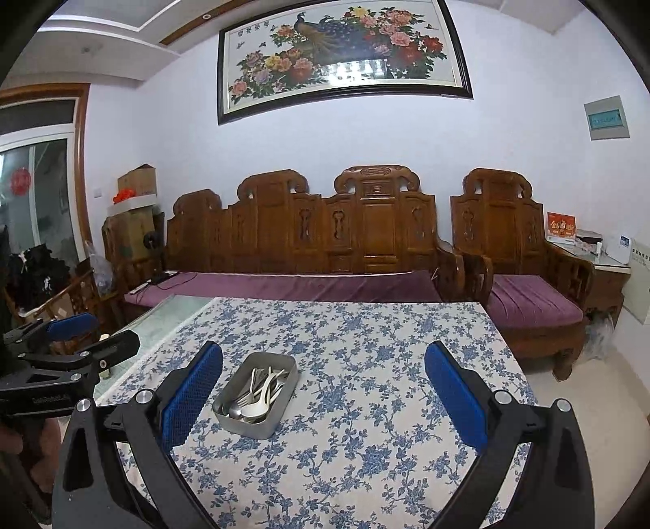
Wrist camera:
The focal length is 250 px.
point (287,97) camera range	54.7 in.
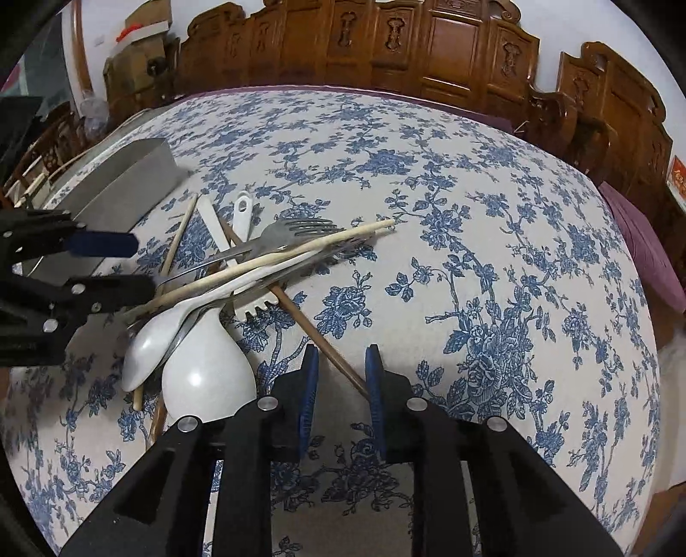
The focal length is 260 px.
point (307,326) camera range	5.5 in.
